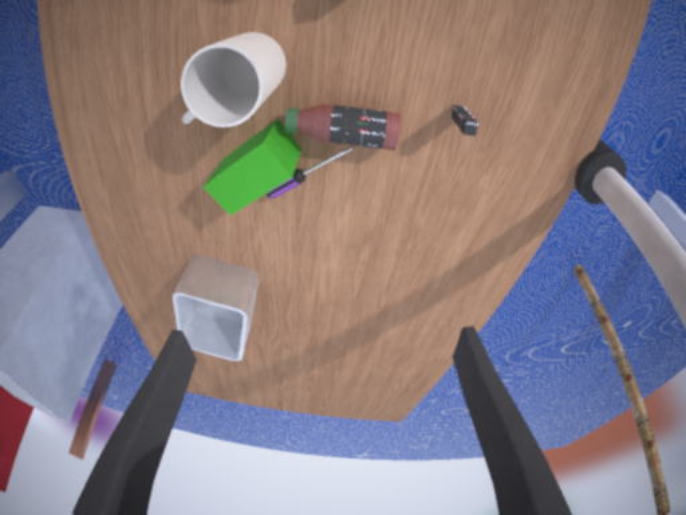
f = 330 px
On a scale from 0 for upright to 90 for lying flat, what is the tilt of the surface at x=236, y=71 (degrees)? 90
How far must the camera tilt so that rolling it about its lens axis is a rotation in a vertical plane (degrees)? 46
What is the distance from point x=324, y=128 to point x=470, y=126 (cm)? 15.5
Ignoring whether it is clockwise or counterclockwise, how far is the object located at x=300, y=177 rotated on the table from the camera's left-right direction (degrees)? 31
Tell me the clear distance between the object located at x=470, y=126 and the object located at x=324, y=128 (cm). 6.5
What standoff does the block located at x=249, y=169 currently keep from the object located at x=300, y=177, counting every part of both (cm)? 1.3
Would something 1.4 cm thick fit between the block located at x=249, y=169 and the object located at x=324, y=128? No
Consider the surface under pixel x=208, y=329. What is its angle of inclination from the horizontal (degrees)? 90
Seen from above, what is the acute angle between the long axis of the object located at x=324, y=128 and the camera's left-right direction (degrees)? 6
